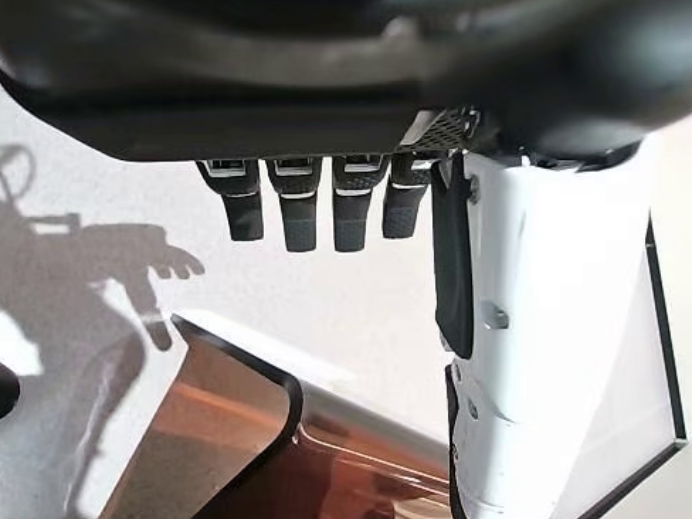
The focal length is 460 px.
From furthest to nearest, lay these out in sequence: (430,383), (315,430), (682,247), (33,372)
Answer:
(682,247)
(430,383)
(33,372)
(315,430)

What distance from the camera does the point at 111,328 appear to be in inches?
20.39

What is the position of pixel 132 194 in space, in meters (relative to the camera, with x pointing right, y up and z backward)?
(-0.260, 0.079, -0.550)

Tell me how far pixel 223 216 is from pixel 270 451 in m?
0.418

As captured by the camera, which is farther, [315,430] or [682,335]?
[682,335]

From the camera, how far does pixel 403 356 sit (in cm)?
78.0

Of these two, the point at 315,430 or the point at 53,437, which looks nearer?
the point at 315,430

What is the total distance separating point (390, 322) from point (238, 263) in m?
0.285

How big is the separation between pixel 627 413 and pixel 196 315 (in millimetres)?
1184

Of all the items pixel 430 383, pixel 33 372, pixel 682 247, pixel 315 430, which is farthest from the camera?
pixel 682 247

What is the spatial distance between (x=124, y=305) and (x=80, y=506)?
0.224 m

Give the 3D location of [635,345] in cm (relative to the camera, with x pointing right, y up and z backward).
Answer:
(79.3, -23.7, -129.2)

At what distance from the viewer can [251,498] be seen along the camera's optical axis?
0.267 meters

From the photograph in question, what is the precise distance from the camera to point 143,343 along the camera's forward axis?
1.764ft

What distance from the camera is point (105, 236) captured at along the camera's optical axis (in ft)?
1.729

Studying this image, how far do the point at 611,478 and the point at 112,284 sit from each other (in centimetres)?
123.8

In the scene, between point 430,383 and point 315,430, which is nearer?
point 315,430

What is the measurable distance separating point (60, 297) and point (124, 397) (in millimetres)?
135

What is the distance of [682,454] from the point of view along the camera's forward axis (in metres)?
1.331

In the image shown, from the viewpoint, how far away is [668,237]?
4.428 feet

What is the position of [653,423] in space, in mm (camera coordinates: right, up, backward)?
(866, -465, -1325)

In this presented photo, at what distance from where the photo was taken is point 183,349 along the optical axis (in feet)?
1.854

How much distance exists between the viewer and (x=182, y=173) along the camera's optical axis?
0.589m
